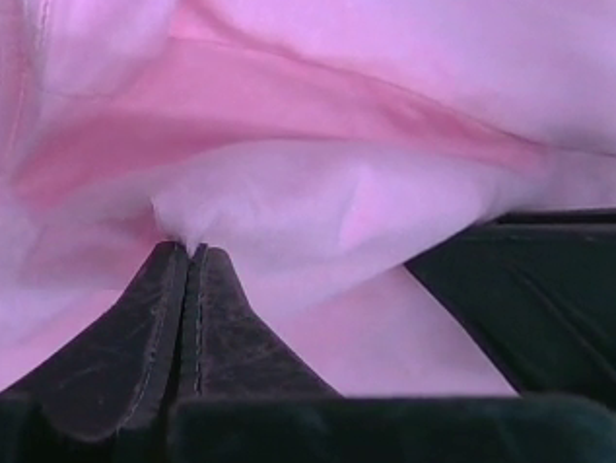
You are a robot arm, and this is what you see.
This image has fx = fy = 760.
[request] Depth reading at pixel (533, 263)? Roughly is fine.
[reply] Measured from the camera, pixel (533, 263) is 23 cm away.
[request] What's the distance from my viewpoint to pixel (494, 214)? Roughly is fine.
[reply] The scene depth at pixel (494, 214) is 25 cm.
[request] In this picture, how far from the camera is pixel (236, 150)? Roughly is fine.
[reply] Pixel (236, 150) is at a depth of 22 cm.
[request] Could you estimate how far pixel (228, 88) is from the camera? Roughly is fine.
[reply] The z-distance from the camera to pixel (228, 88) is 22 cm.
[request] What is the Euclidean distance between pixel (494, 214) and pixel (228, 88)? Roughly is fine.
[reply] Measured in 3D, the distance from pixel (494, 214) to pixel (228, 88) is 9 cm.
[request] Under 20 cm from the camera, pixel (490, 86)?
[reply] no
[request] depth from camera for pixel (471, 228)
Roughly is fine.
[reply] Along the camera's viewing axis, pixel (471, 228) is 24 cm out.
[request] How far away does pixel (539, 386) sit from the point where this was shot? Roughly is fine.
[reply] The distance from the camera to pixel (539, 386) is 23 cm.
